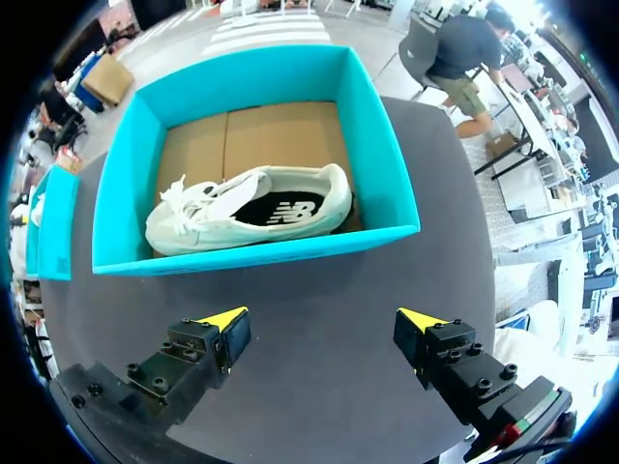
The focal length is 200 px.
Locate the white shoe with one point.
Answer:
(243, 217)

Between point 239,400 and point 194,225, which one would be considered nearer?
point 194,225

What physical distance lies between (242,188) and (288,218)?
8.2 centimetres

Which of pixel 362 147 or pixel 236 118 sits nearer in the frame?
pixel 362 147

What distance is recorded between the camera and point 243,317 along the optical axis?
96 millimetres

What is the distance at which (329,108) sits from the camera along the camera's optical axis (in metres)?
0.331

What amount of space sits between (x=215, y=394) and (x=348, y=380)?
0.233m

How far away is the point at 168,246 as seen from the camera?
8.07 inches

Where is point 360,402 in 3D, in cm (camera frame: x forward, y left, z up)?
(26.2, -6.4, -28.4)

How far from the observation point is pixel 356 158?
0.956 feet

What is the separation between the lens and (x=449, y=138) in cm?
37.6

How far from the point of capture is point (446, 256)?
323 millimetres

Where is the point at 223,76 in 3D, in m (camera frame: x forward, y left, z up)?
(0.221, 0.159, 0.259)

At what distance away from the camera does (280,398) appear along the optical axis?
0.250 metres

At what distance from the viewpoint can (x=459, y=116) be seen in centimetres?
132.3

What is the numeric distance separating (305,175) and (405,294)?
23.7 centimetres

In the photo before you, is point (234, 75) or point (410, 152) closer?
point (234, 75)

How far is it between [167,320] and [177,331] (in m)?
0.290
